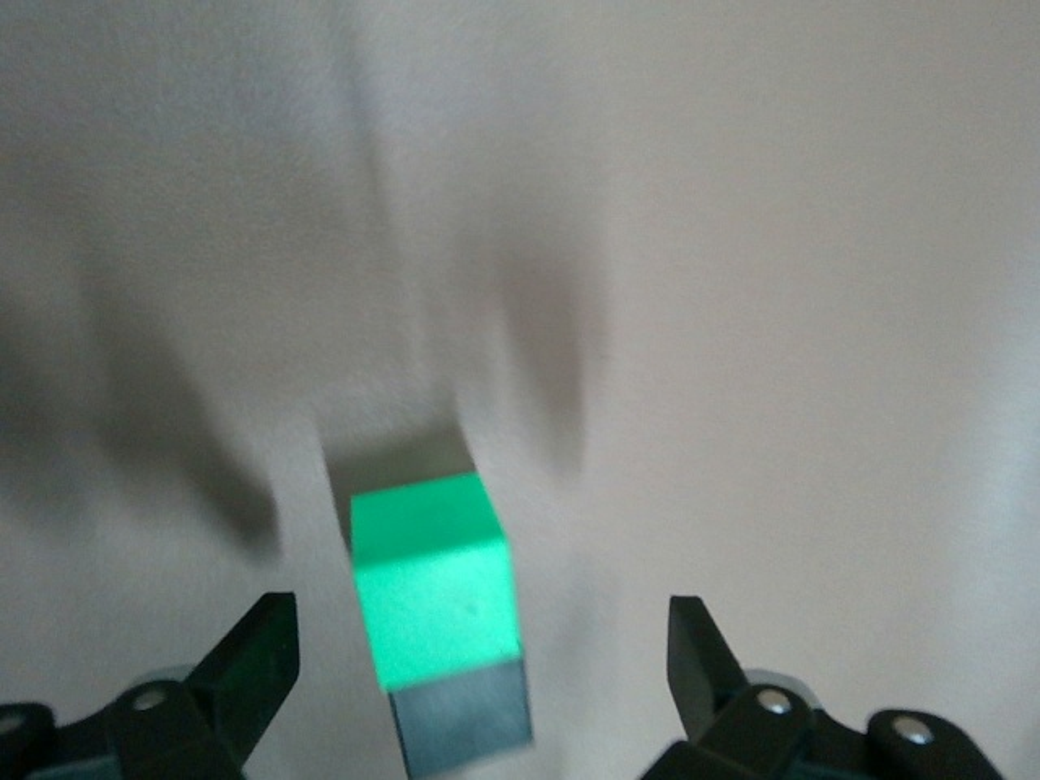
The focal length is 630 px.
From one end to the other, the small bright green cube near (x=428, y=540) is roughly 4.6 cm.
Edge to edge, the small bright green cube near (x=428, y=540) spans 3.2 cm.
